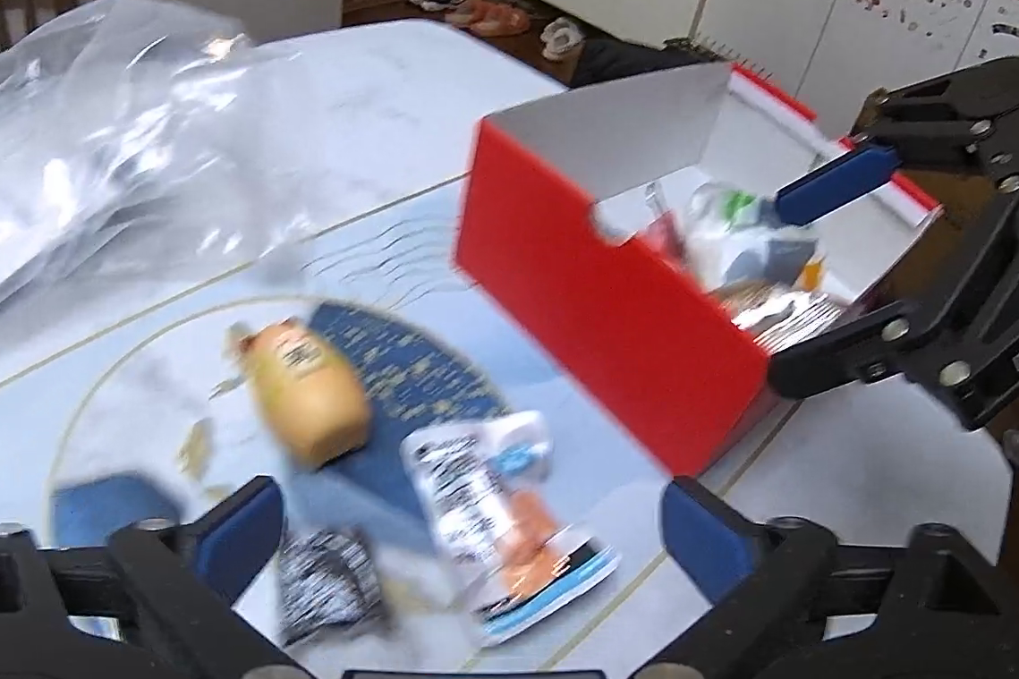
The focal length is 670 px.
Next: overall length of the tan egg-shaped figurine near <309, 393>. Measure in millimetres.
70
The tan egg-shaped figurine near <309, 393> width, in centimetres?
4.9
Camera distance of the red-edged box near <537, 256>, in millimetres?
357
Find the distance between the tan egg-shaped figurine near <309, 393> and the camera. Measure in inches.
11.5
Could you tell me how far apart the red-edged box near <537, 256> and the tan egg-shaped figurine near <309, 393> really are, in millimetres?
142
